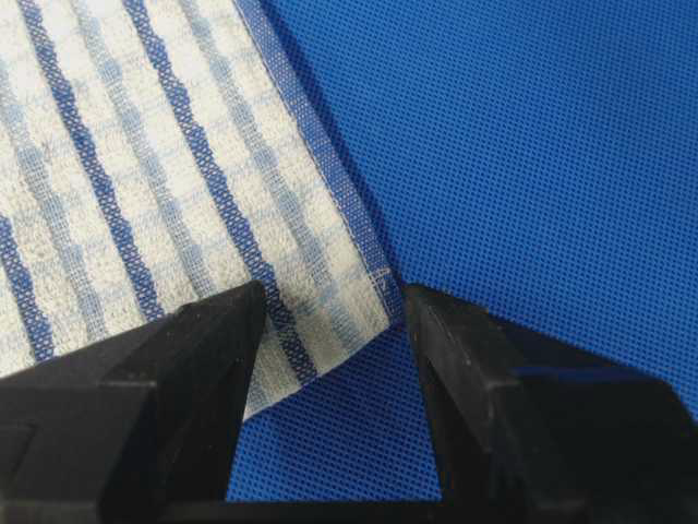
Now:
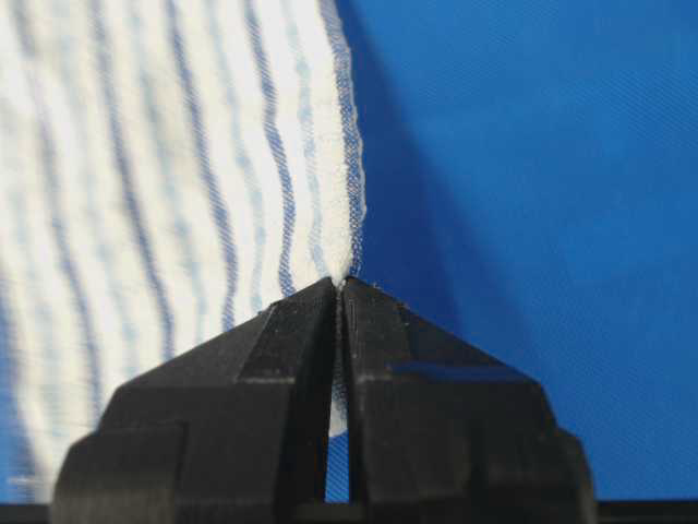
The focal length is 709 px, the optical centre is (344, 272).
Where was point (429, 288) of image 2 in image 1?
out of view
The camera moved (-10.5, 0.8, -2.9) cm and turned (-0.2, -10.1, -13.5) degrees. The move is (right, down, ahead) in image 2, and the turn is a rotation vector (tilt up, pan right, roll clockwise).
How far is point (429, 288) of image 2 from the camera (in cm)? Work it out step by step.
Match in image 1: out of view, so can't triangulate
Depth by eye ≈ 20.4 cm
